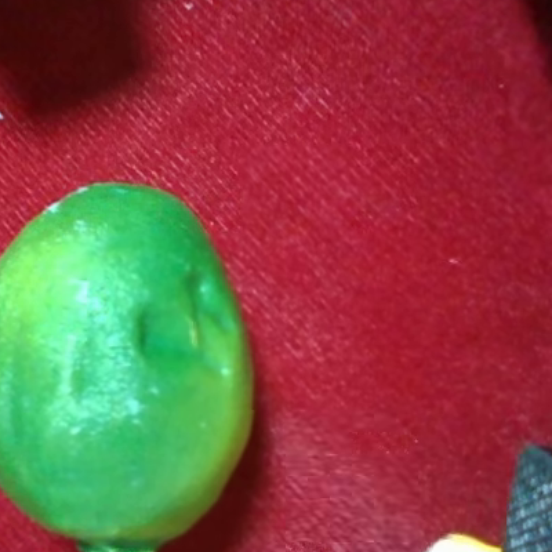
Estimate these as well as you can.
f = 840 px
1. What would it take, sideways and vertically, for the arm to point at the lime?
10 millimetres to the left and 0 millimetres up.
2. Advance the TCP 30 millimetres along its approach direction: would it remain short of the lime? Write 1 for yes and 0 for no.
1
